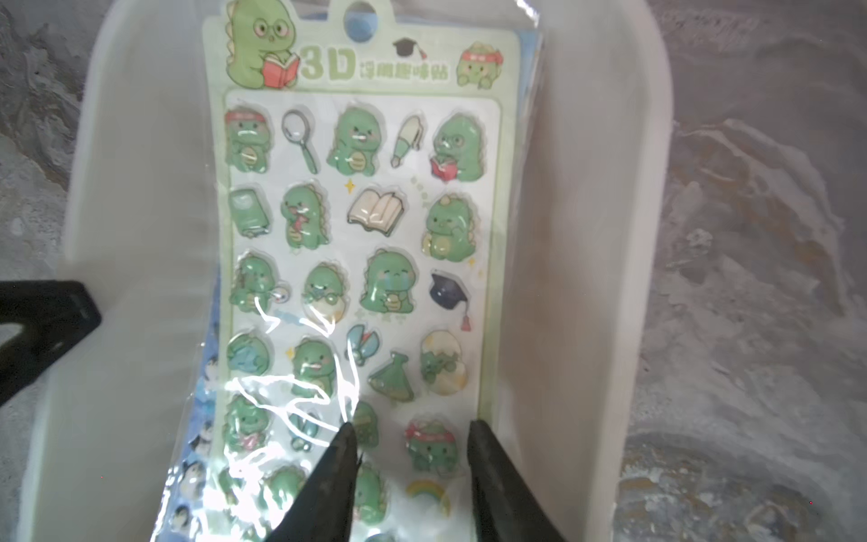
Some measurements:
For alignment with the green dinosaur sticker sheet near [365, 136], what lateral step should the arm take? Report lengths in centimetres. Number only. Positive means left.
1.7
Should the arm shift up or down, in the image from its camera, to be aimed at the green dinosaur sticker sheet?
up
